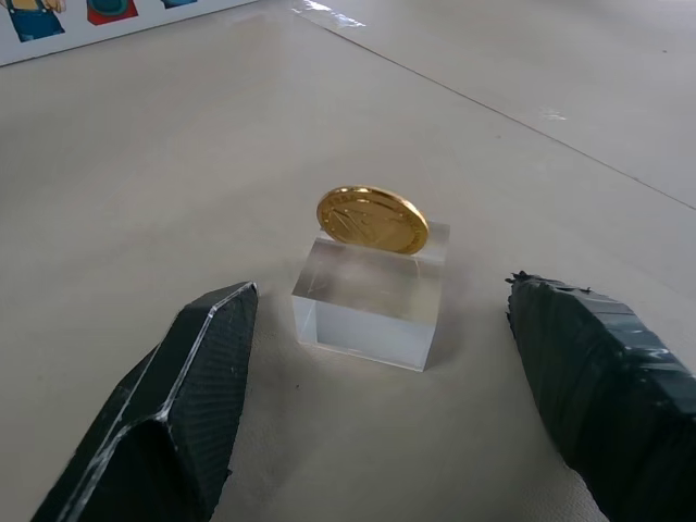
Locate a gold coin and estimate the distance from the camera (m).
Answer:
(373, 219), 0.101 m

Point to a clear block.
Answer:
[371, 305]

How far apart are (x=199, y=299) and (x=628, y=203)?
139mm

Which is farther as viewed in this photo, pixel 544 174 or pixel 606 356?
pixel 544 174

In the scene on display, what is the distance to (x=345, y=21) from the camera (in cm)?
23.7

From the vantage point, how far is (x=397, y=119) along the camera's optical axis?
172 mm

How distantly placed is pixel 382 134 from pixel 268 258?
0.074 meters

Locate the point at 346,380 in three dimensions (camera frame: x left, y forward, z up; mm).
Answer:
(-1, 98, -27)

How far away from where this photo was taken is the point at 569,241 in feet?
0.418

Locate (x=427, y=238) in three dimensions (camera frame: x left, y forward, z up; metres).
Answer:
(-0.021, 0.107, 0.006)

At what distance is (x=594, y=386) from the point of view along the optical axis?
67 millimetres

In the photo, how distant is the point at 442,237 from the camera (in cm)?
10.8

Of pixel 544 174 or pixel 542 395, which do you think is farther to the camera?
pixel 544 174

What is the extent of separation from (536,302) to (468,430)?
1.18 inches

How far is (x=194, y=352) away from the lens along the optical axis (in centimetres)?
6.6

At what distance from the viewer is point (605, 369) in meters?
0.065

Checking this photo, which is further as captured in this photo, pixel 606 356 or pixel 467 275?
pixel 467 275

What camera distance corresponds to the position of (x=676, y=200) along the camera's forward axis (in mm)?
143

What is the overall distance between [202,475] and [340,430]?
32 millimetres
